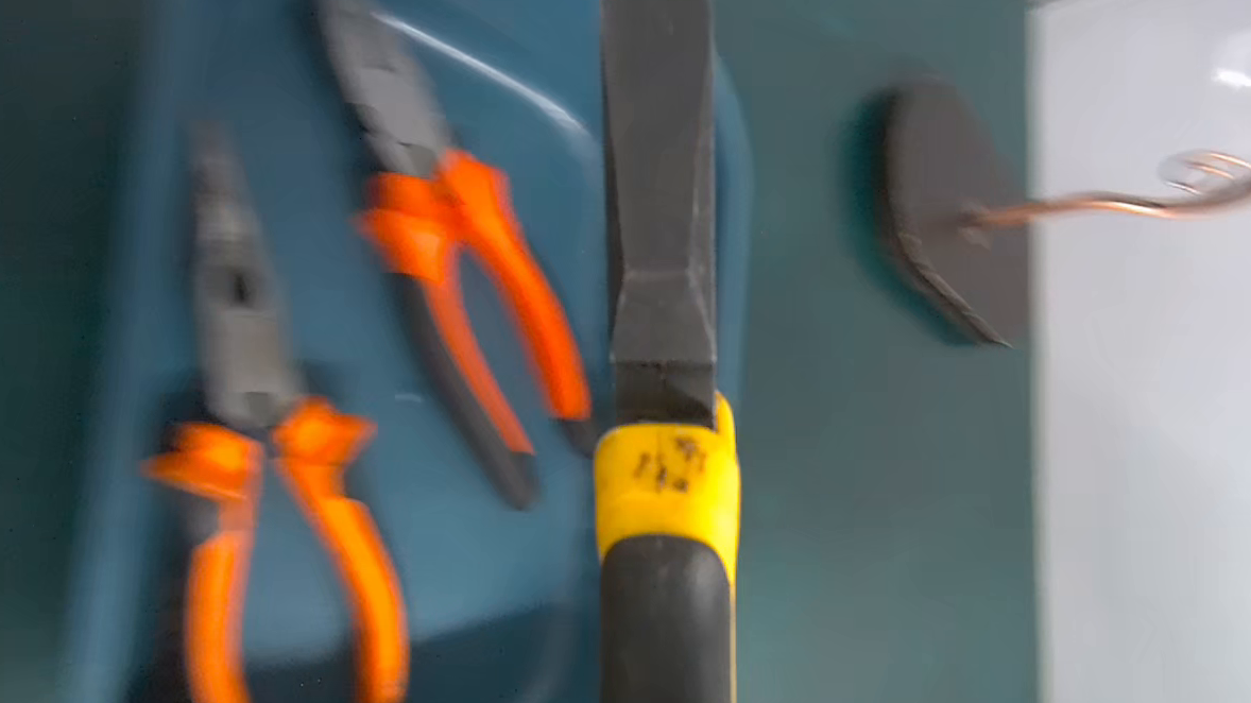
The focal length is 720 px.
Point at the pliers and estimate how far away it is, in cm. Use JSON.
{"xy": [440, 209], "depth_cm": 22.5}
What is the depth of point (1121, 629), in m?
0.63
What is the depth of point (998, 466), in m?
0.56
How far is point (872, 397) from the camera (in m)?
0.43
